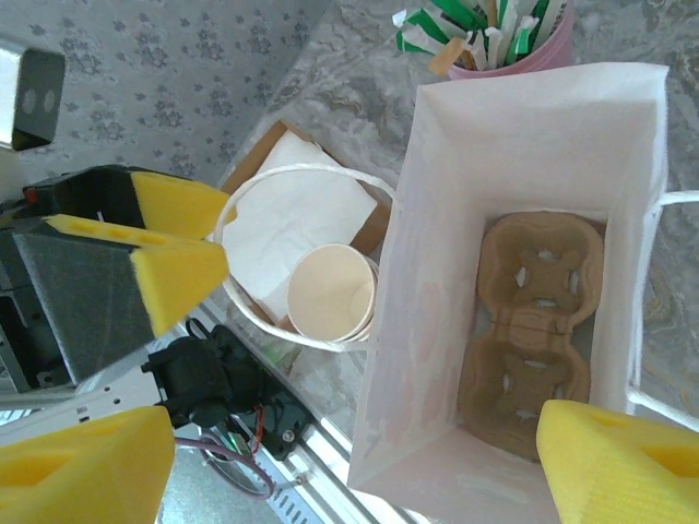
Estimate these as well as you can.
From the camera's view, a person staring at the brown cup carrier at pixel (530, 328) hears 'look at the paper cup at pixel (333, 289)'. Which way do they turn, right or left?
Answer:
left
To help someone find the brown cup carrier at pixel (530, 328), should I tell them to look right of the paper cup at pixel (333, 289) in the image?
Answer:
yes
